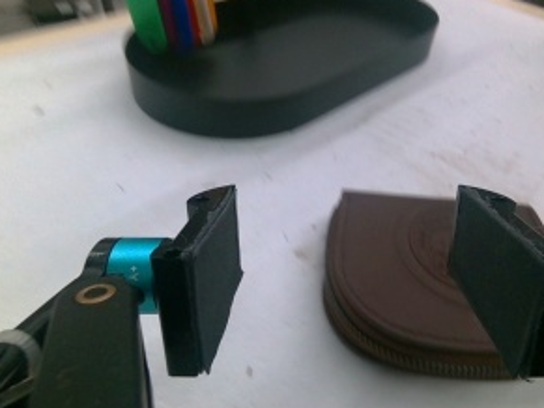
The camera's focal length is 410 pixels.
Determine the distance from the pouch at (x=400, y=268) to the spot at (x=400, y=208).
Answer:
1.5 inches
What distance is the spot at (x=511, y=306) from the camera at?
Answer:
3.1 inches
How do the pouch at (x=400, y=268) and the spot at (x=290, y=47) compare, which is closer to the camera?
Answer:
the pouch at (x=400, y=268)
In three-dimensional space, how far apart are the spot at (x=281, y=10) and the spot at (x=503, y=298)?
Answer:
15.6 inches
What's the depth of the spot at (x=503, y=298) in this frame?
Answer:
3.2 inches
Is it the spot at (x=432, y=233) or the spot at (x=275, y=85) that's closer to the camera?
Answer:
the spot at (x=432, y=233)
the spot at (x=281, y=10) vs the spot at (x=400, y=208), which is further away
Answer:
the spot at (x=281, y=10)
